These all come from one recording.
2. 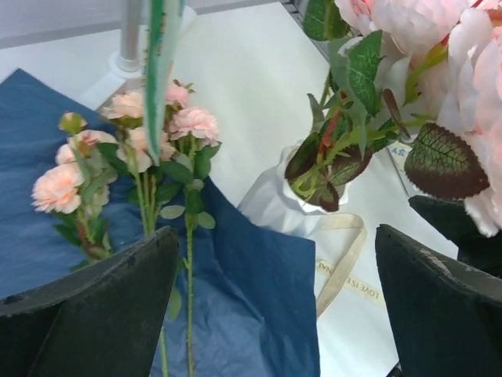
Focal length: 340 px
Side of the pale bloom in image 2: left.
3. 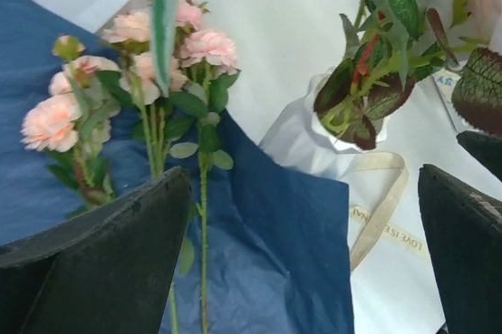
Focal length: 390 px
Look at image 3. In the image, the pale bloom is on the left.
